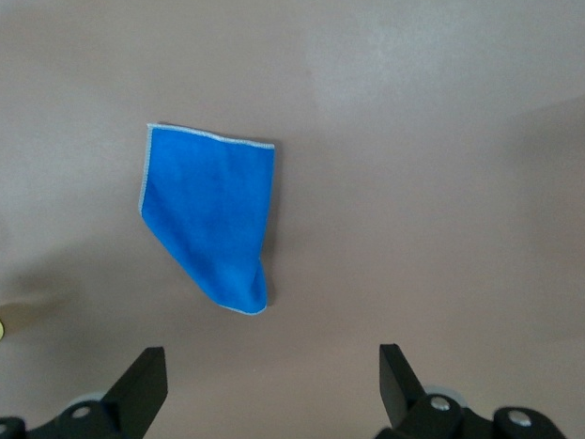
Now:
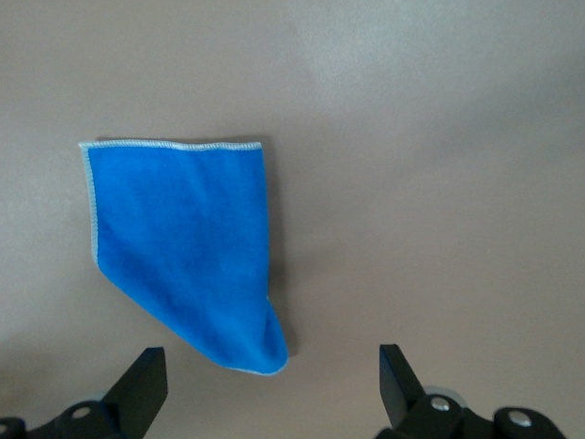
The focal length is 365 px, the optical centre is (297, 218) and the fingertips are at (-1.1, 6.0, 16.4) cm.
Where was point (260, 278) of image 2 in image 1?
[257, 240]
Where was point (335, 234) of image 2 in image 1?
[317, 218]
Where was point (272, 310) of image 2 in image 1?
[261, 267]
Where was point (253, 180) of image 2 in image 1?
[264, 170]
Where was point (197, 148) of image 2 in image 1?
[230, 142]
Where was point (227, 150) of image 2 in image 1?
[251, 146]
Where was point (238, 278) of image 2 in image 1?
[241, 238]
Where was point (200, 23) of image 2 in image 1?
[245, 57]
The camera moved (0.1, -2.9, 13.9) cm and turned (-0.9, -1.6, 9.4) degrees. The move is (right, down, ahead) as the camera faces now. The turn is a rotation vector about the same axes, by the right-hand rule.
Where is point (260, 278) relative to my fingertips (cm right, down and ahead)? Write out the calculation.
Same point in image 1: (257, 240)
Lens distortion: small
Without the rotation = (257, 240) rotated by (0.9, 1.6, -9.4) degrees = (271, 240)
Parallax in y = 240 - 278 = -38 px
Pixels from centre = 240 - 218 = 22 px
Depth = (focal length * move down - pixels from centre * move ahead) / parallax = (365 * (-2.9) - 22 * 13.9) / (-38) = (-1058.5 - 305.8) / (-38) = -1364.3 / (-38) = 35.9 cm
Right of the camera = (x - centre x) * depth / focal length = (260 - 297) * 35.9 / 365 = -3.6 cm
Down from the camera = (y - centre y) * depth / focal length = (278 - 218) * 35.9 / 365 = 5.9 cm
From the fingertips = (right, down, depth) - fingertips = (-3.6, 5.9, 35.9) - (-1.1, 6.0, 16.4) = (-2.5, -0.1, 19.5) cm
Between the fingers? no
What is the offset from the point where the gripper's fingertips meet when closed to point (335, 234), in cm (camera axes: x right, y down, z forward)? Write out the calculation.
Same point in image 1: (317, 218)
Lens distortion: small
Without the rotation = (317, 218) rotated by (0.9, 1.6, -9.4) degrees = (326, 208)
Parallax in y = 208 - 234 = -26 px
Pixels from centre = 208 - 218 = -10 px
Depth = (focal length * move down - pixels from centre * move ahead) / parallax = (365 * (-2.9) - (-10) * 13.9) / (-26) = (-1058.5 - (-139)) / (-26) = -919.5 / (-26) = 35.4 cm
Right of the camera = (x - centre x) * depth / focal length = (335 - 297) * 35.4 / 365 = 3.7 cm
Down from the camera = (y - centre y) * depth / focal length = (234 - 218) * 35.4 / 365 = 1.6 cm
From the fingertips = (right, down, depth) - fingertips = (3.7, 1.6, 35.4) - (-1.1, 6.0, 16.4) = (4.8, -4.4, 19.0) cm
Between the fingers? no
